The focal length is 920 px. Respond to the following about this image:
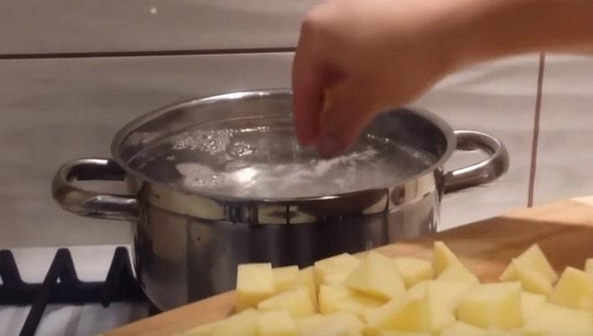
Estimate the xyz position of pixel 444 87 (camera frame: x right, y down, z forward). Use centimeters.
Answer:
(13, -7, 80)

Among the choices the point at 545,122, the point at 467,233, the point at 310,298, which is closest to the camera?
the point at 310,298

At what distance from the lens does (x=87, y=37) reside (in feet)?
2.49

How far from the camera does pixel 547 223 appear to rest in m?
0.66

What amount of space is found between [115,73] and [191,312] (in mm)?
284

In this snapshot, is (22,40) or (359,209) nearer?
(359,209)

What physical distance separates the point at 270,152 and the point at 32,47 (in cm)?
22

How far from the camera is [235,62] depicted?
2.55 ft

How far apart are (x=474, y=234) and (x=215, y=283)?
187mm

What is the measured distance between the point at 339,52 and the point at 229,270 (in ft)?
0.52

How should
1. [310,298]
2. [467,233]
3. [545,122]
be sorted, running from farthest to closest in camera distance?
[545,122]
[467,233]
[310,298]

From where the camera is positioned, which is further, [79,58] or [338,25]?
[79,58]

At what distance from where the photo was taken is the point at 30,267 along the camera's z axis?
0.78m

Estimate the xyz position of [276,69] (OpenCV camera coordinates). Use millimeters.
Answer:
(-17, -84, 784)

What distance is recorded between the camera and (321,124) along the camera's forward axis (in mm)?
576

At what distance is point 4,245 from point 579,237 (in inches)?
19.3

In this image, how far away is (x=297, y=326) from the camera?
1.71ft

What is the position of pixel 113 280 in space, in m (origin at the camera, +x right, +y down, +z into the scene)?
(-0.14, 0.09, 0.71)

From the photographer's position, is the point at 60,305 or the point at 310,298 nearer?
the point at 310,298

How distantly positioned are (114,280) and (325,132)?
0.79 ft

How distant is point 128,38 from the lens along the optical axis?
76cm

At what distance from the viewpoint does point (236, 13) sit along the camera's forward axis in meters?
0.76

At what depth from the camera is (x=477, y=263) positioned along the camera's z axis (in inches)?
24.2
